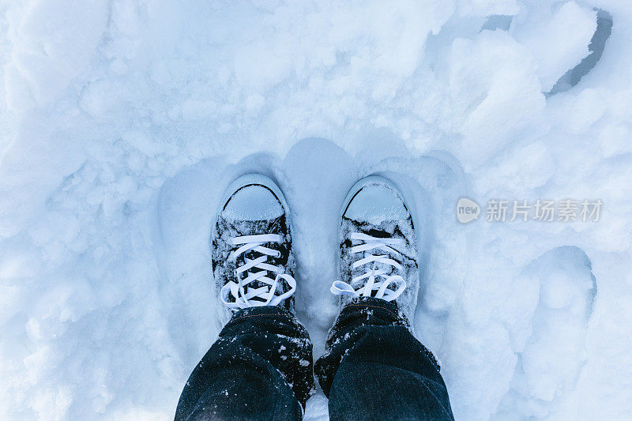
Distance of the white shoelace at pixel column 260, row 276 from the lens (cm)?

62.5 cm

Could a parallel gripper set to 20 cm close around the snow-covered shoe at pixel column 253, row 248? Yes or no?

yes

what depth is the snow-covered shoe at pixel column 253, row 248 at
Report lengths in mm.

637 mm

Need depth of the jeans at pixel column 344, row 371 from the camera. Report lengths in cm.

45.2 cm

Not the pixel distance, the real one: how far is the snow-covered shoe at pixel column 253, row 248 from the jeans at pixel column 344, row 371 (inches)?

9.7 in

